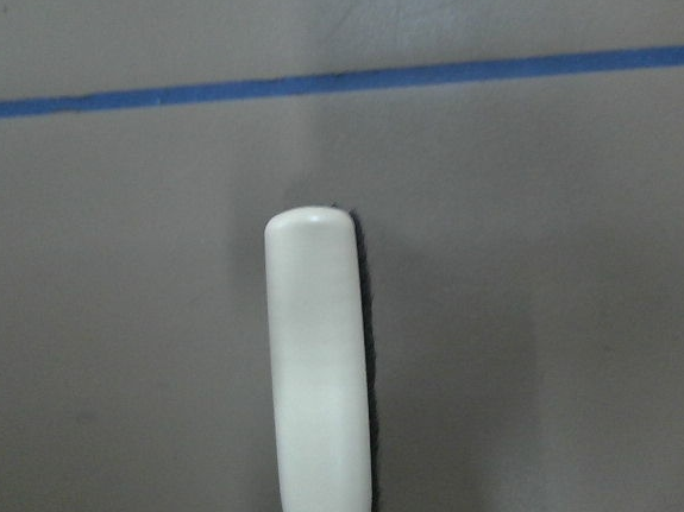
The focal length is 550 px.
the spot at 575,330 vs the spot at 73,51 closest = spot at 575,330
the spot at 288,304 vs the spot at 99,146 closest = spot at 288,304
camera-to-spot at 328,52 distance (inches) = 11.3
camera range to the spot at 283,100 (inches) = 11.4
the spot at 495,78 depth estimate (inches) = 10.8
